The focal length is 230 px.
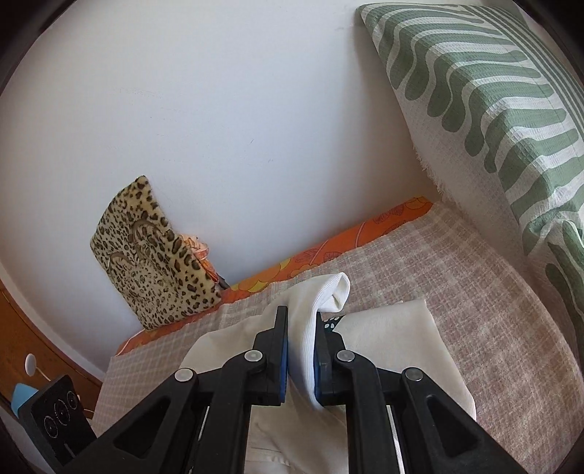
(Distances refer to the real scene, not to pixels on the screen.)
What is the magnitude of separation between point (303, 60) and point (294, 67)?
0.072 ft

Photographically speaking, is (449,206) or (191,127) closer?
(449,206)

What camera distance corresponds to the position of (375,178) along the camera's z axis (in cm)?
42.3

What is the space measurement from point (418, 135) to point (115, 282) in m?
0.839

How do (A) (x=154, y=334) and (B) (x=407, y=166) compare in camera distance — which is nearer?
(B) (x=407, y=166)

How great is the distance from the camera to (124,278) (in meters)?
0.511

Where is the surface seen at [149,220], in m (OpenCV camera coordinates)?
(-0.311, -0.068, 0.406)

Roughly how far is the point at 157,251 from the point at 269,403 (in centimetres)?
48.5

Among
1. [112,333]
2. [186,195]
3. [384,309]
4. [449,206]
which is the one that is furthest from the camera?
[112,333]

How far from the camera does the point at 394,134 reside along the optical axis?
368 mm

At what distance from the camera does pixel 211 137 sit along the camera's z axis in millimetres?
382

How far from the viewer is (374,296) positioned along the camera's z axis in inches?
11.20

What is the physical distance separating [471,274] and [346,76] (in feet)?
1.254

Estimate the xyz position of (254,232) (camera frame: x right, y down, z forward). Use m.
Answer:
(-0.092, -0.045, 0.498)

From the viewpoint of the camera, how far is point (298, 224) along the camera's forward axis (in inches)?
19.21

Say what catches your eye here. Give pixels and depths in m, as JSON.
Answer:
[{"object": "leopard cushion", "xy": [153, 255], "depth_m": 0.449}]

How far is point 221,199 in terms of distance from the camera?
1.498ft

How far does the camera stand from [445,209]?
0.311m
